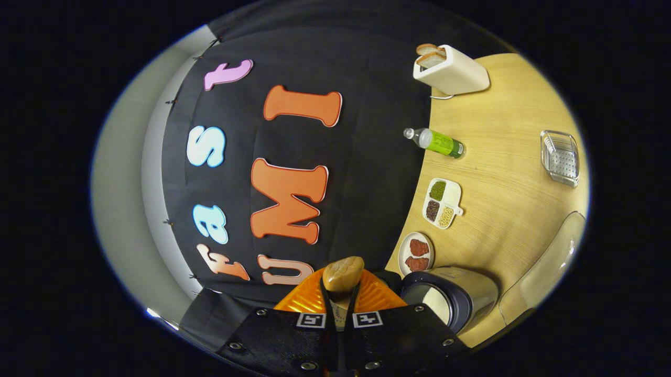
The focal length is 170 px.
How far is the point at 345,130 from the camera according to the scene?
0.590m

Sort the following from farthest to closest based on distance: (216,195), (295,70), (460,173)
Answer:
1. (216,195)
2. (295,70)
3. (460,173)

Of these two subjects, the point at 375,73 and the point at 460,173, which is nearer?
the point at 460,173

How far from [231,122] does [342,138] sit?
469 mm

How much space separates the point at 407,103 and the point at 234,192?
848mm

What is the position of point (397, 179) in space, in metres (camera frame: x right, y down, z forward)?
(0.255, -0.060, 0.667)

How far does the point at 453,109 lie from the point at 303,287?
0.654m

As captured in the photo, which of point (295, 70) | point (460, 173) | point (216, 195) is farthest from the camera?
point (216, 195)

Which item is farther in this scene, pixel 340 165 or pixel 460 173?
pixel 340 165

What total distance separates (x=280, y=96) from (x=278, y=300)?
132.1 centimetres

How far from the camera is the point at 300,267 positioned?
0.783 m

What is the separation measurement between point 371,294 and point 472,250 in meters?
0.417

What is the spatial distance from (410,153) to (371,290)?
0.664 metres

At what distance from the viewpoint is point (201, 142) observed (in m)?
0.536

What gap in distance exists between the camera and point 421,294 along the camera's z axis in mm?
310

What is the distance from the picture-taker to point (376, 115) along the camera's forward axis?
57.7 cm

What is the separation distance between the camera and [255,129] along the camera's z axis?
55.7 centimetres

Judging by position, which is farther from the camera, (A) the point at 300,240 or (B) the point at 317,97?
(A) the point at 300,240

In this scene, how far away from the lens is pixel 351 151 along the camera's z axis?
0.617 m

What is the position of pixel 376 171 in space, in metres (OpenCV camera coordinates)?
(0.159, -0.095, 0.649)

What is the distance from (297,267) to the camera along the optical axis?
781 millimetres

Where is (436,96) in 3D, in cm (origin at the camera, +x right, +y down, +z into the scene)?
(40.1, -43.6, 47.4)

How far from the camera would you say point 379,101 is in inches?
21.97
